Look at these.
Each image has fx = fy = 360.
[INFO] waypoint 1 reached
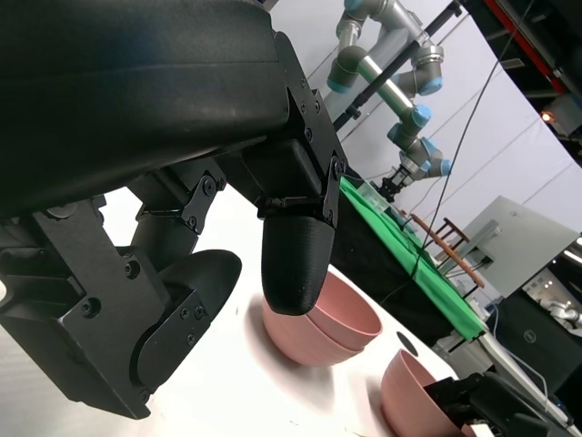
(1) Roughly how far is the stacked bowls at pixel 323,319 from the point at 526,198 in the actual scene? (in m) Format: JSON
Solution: {"result_m": 2.43}
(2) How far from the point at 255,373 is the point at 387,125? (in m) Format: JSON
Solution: {"result_m": 1.92}
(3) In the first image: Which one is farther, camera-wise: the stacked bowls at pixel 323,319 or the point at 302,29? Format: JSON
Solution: {"result": "point at 302,29"}
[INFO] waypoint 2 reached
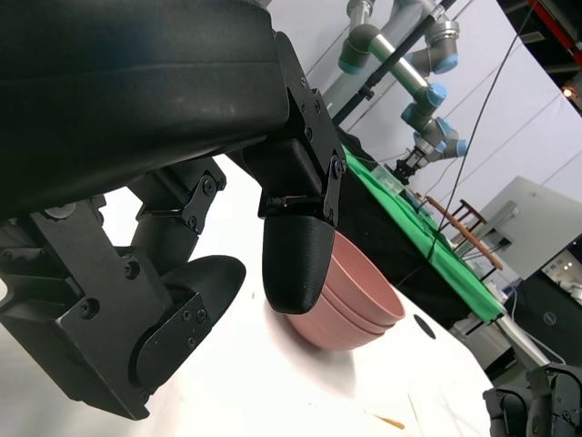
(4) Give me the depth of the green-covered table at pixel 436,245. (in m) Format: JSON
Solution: {"result_m": 1.13}
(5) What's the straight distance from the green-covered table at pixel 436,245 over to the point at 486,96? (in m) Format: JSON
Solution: {"result_m": 1.14}
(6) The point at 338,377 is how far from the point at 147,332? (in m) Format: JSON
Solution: {"result_m": 0.29}
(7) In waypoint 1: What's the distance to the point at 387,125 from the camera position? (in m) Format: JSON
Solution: {"result_m": 2.02}
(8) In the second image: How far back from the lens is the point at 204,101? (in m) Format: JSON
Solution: {"result_m": 0.07}
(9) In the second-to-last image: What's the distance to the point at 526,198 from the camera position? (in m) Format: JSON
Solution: {"result_m": 2.26}
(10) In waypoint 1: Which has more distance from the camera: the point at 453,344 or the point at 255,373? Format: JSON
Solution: {"result": "point at 453,344"}
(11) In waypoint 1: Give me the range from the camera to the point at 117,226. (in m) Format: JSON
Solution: {"result_m": 0.31}
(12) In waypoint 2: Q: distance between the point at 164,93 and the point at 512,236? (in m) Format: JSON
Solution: {"result_m": 1.80}
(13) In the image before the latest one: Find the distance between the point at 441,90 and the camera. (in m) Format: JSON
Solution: {"result_m": 2.05}
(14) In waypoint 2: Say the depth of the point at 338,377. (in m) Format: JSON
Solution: {"result_m": 0.35}
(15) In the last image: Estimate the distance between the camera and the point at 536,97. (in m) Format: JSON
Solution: {"result_m": 2.04}
